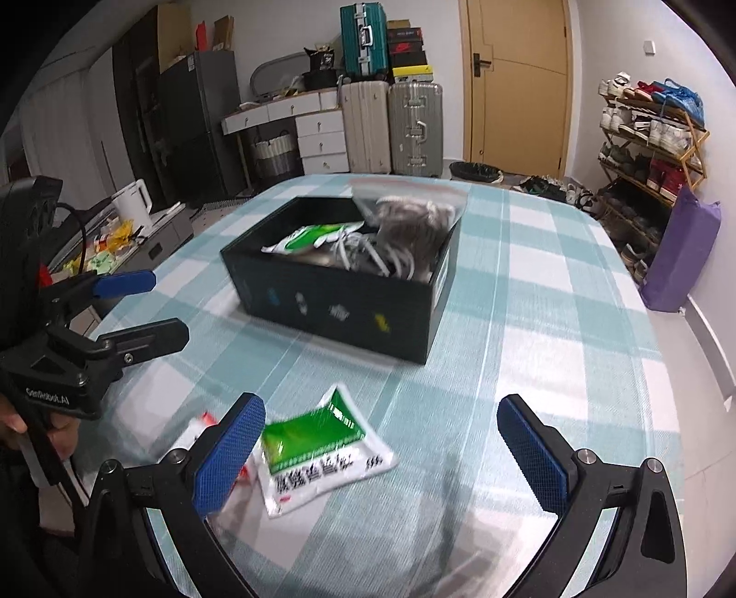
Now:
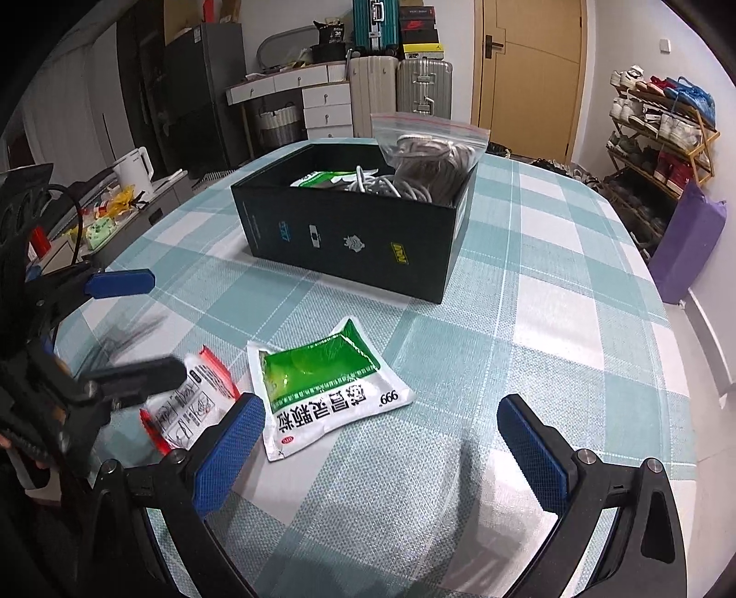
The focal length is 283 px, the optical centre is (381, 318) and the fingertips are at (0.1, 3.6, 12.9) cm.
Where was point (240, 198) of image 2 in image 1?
[229, 262]
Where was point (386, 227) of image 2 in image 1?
[368, 298]
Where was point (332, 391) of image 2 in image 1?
[322, 457]
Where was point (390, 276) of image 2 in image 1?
[375, 341]
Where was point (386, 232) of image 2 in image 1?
[368, 303]
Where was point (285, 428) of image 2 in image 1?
[282, 489]
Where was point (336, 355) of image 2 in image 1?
[325, 424]
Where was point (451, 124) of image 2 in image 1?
[429, 186]
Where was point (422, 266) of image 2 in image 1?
[404, 335]
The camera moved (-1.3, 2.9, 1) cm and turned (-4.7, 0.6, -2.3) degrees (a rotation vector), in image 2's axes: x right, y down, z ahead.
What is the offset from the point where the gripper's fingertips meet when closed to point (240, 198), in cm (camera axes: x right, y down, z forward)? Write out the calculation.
In image 1: (229, 262)
Lens distortion: too large to triangulate
Estimated depth ≈ 19.3 cm
Right of the camera ≈ -11.5 cm
Down from the camera ≈ -9.7 cm
From the fingertips = (right, down, depth) - fingertips = (-11.5, -9.7, 19.3) - (0.1, 3.6, 12.9) = (-11.6, -13.3, 6.4) cm
If I closed now, would that point be between the fingertips? no
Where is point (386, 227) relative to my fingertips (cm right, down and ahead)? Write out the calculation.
In image 1: (368, 298)
Lens distortion: too large to triangulate
Estimated depth ≈ 16.6 cm
Right of the camera ≈ 0.3 cm
Down from the camera ≈ -5.5 cm
From the fingertips = (right, down, depth) - fingertips = (0.3, -5.5, 16.6) - (0.1, 3.6, 12.9) = (0.2, -9.1, 3.7) cm
If I closed now, would that point be between the fingertips? no
